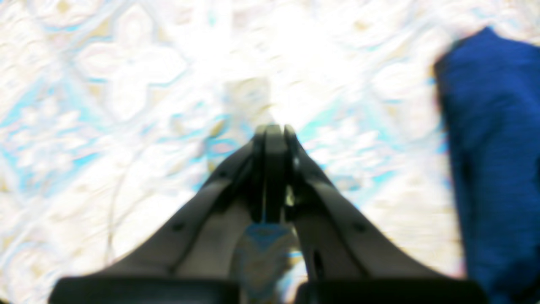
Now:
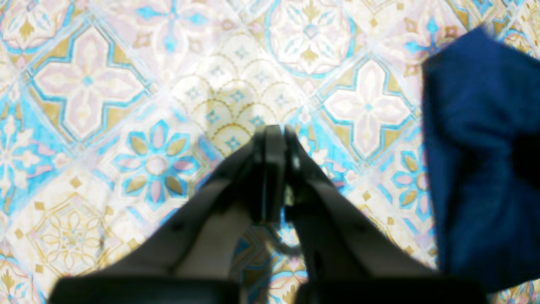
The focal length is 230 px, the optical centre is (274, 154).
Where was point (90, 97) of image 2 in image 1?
[133, 78]
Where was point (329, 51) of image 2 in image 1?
[380, 22]
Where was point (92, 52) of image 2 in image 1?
[136, 30]
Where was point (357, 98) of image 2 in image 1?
[413, 73]
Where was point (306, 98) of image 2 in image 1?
[354, 75]
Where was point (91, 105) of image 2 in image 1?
[135, 86]
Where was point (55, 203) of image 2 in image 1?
[99, 184]
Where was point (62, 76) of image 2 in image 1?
[104, 56]
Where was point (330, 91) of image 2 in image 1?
[381, 66]
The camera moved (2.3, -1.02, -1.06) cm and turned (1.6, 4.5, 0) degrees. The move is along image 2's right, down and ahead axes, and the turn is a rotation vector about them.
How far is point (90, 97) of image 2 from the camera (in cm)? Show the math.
Match in image 1: (133, 78)
Lens distortion: small
Corrected for the turn = (133, 78) rotated by (-1.6, -4.5, 0) degrees = (108, 81)
Disparity in x = 108 - 90 = 18 px
Pixels from centre = 108 - 274 = -166 px
Depth = (focal length * move right - pixels from centre * move ahead) / disparity = (230 * 2.3 - (-166) * (-1.06)) / 18 = (529 - 175.96) / 18 = 353.04 / 18 = 19.6 cm
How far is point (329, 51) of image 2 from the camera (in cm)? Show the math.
Match in image 1: (380, 22)
Lens distortion: small
Corrected for the turn = (380, 22) rotated by (-1.6, -4.5, 0) degrees = (357, 34)
Disparity in x = 357 - 329 = 28 px
Pixels from centre = 357 - 274 = 83 px
Depth = (focal length * move right - pixels from centre * move ahead) / disparity = (230 * 2.3 - 83 * (-1.06)) / 28 = (529 - (-87.98)) / 28 = 616.98 / 28 = 22.0 cm
